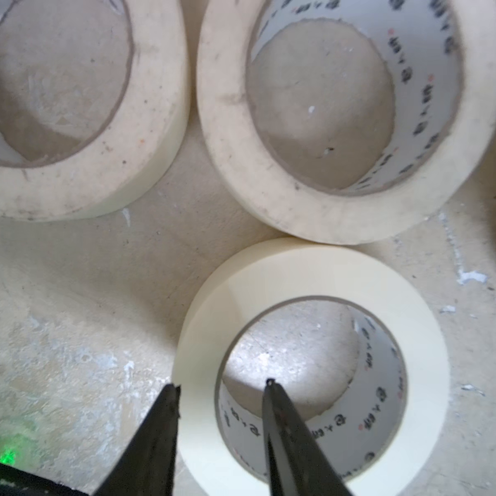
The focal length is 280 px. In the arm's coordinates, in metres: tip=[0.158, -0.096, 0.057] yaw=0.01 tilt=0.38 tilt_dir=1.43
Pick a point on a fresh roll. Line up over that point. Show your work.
Fresh roll: at (312, 270)
Going straight down, the gripper lands at: (223, 370)
Offset right in the picture ≈ 0.035 m
Offset up in the picture ≈ 0.039 m
Picture right, in the arm's axes = (cos(yaw), sin(yaw)) = (cos(0.01), sin(0.01)) = (1.000, 0.010)
Picture up, in the arm's axes = (-sin(yaw), cos(yaw)) = (-0.010, 1.000)
Move = offset right × picture right + offset up × picture up = 0.035 × (1.000, 0.010) + 0.039 × (-0.010, 1.000) = (0.035, 0.039) m
Goal = tip + move = (0.158, -0.096) + (0.035, 0.039) = (0.193, -0.057) m
Length of the move = √(0.035² + 0.039²) = 0.052 m
Lined up to begin with (within 0.02 m)? 0.052 ≥ 0.02, so no
